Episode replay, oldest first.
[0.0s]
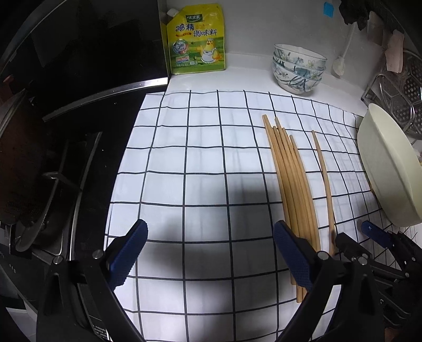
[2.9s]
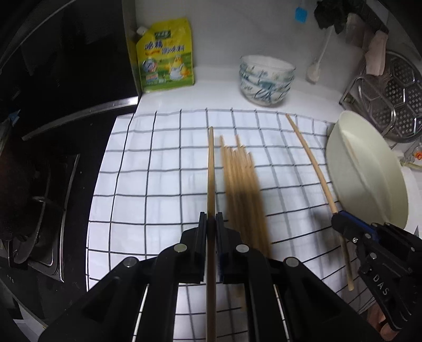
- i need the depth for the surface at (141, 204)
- 19.8 cm.
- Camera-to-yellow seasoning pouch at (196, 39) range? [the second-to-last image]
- 25.7 cm.
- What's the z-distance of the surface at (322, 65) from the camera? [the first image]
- 20.0 cm.
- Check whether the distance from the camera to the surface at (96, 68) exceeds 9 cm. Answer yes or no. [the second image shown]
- Yes.
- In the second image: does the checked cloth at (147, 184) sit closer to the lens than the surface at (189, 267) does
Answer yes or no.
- No.
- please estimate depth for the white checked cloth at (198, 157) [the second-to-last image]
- 19.9 cm.
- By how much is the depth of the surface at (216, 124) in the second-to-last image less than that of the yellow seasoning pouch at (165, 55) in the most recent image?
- 5.0 cm.
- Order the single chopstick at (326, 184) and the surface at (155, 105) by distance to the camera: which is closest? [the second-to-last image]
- The single chopstick at (326, 184).
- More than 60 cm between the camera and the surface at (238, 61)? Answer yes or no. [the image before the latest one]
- No.
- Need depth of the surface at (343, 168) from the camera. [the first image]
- 20.0 cm.
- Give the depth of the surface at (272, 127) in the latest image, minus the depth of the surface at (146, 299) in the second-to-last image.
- 16.5 cm.
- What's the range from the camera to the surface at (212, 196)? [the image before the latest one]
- 17.7 cm.
